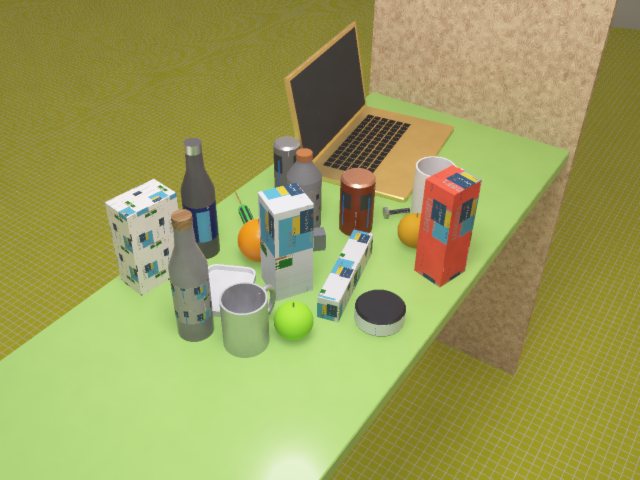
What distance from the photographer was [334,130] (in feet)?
5.340

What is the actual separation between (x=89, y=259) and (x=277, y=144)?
1366mm

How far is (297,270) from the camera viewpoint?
1.197 metres

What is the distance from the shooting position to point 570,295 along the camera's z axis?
7.833 ft

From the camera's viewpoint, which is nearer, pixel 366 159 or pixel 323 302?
pixel 323 302

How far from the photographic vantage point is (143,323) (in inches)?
46.10

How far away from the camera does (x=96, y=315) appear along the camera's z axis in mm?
1184

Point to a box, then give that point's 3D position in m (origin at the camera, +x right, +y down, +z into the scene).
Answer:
(143, 234), at (-0.291, -0.009, 1.162)

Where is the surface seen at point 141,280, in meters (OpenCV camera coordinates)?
(-0.305, 0.069, 1.206)

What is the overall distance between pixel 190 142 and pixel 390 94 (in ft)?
2.611

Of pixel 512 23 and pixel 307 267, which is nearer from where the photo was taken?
pixel 307 267

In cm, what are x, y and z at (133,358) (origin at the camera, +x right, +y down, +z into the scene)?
(-29.4, 18.7, 110.9)

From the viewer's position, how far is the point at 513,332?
6.621ft

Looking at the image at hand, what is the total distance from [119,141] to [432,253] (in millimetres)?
2263

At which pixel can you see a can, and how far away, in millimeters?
(380,312), 1150 millimeters

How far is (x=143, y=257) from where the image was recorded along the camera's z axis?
1.185 m

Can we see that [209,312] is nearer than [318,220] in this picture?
Yes

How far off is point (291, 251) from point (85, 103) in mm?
2616

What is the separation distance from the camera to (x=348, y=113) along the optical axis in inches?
66.31
